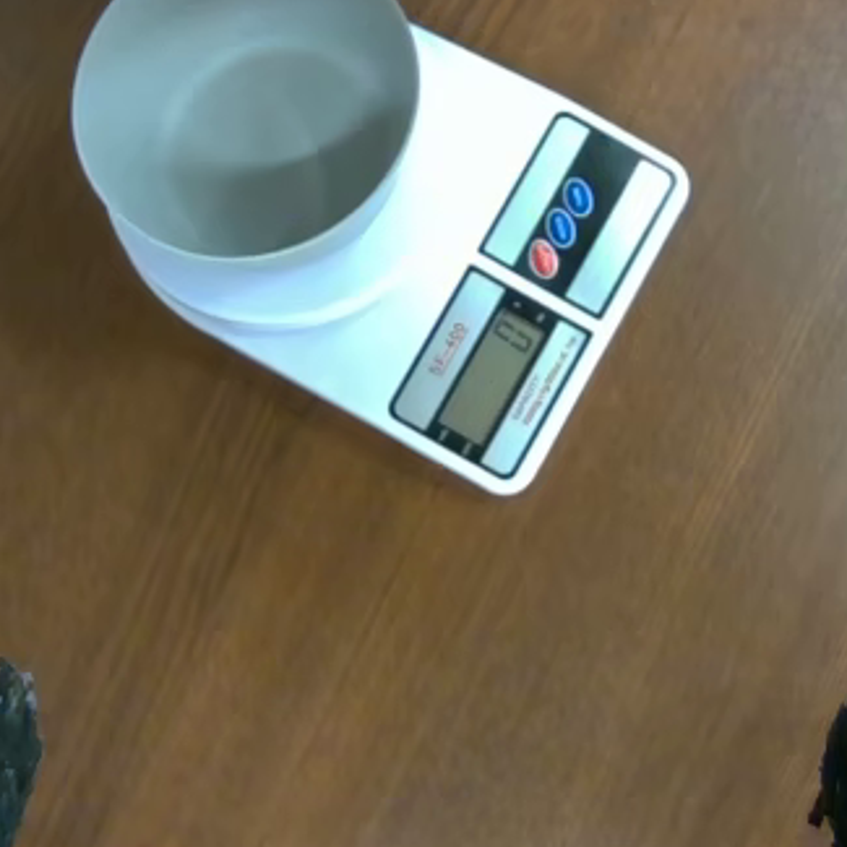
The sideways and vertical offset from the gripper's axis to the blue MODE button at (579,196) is 5.4 centimetres right and 0.9 centimetres up.
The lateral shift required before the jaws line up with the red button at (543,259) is 3.9 centimetres right.
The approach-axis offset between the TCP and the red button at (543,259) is 26.1 centimetres.
